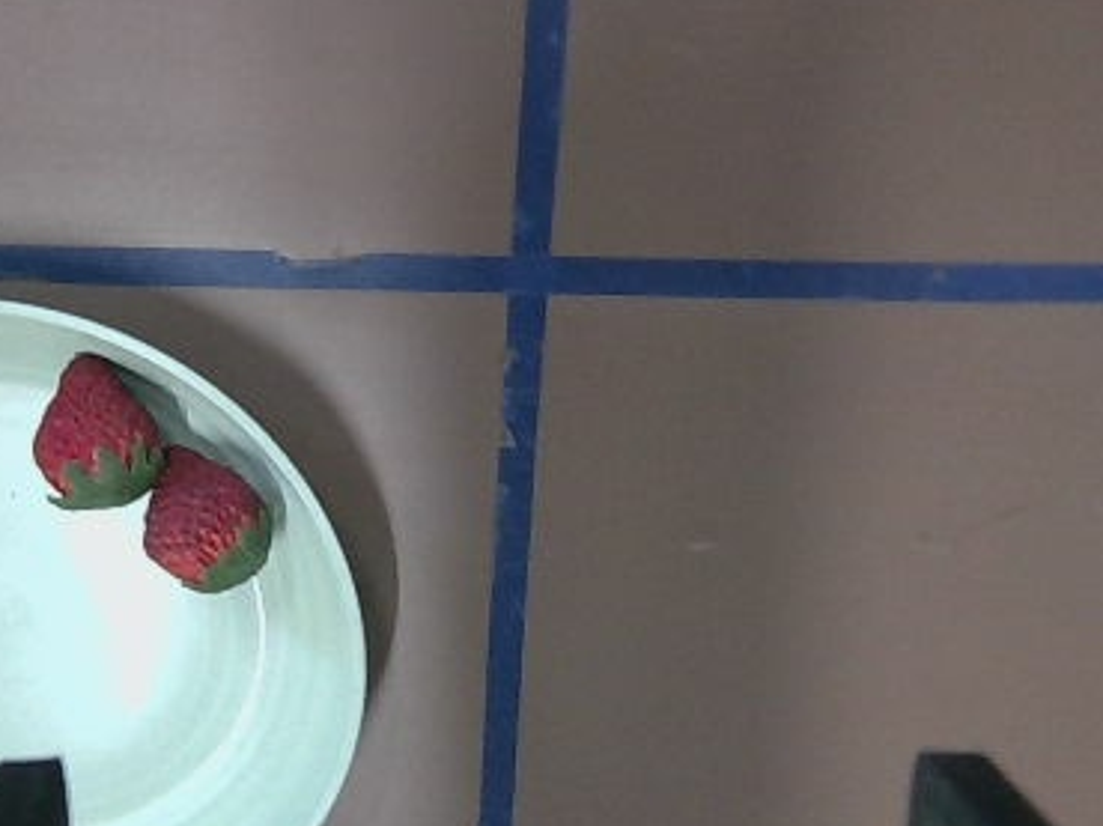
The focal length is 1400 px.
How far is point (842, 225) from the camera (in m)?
0.34
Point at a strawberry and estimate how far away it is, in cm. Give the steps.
Position in the image: (213, 526)
Edge pixels: (187, 587), (229, 469)
Size in the image = sqrt((229 - 187)^2 + (587 - 469)^2) = 125 px
Actual size ≈ 3.1 cm
Distance = focal length * actual size / size in the image = 1400 * 3.1 / 125 = 34.7 cm
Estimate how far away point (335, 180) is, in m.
0.34
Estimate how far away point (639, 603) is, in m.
0.38
